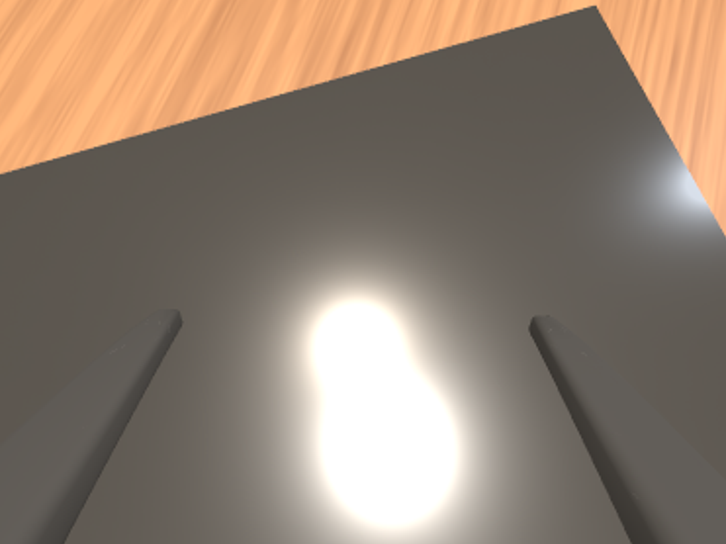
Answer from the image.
Is the surface at (317,49) in front of the box at (368,345), as seen from the camera? Answer yes or no.
no
Could you estimate how far the surface at (210,200) is from the camera in cm? A rough figure will do.
Depth: 12 cm.
Calculate the distance from the surface at (505,312) to the surface at (533,26). Give it in cm. A rough figure will do.
That's roughly 10 cm.
Camera distance of the surface at (417,251) in cm? A rough figure will do.
The camera is 12 cm from the surface at (417,251).
